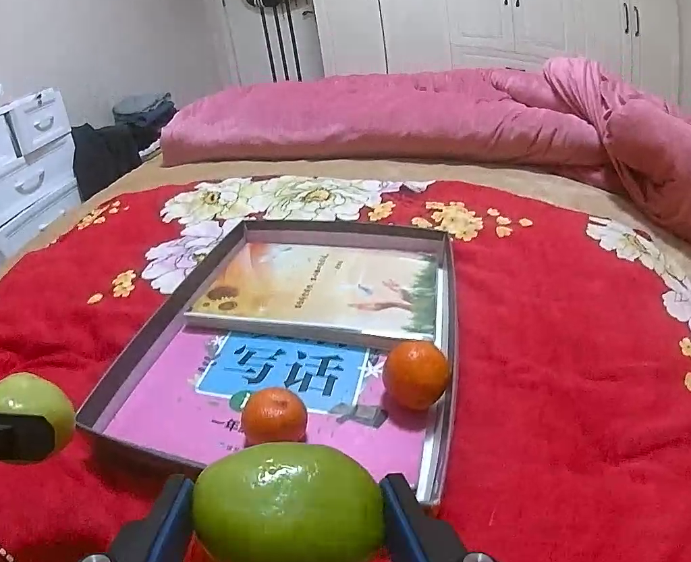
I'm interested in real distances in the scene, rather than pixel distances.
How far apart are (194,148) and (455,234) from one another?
24.52 inches

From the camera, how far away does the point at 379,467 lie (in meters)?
0.217

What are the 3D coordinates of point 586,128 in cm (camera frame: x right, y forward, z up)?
(47.2, 67.8, 32.5)

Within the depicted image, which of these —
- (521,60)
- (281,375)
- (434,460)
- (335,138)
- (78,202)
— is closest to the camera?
(434,460)

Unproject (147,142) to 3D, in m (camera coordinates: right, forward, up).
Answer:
(-0.920, 1.790, 0.723)

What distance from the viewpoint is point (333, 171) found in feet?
2.285

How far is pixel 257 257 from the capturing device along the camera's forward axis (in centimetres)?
42.2

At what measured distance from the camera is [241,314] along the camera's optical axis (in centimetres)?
32.9

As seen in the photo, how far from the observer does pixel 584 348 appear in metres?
0.291

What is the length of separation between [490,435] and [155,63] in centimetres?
295.4

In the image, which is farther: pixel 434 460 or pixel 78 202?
pixel 78 202

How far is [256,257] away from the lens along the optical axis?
0.422 m

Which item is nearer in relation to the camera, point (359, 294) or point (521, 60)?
point (359, 294)

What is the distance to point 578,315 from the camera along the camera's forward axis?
325 millimetres

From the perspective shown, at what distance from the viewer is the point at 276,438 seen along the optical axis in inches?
8.44

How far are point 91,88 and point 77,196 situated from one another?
0.932m

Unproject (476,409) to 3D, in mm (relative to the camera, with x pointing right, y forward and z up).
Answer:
(87, 250, -79)

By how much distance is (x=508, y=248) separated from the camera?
1.371ft

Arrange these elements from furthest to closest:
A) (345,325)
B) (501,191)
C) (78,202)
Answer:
(78,202)
(501,191)
(345,325)

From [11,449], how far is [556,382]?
320 millimetres

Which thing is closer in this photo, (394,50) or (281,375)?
(281,375)

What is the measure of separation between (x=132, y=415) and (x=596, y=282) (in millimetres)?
427

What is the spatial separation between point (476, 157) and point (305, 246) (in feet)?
1.501
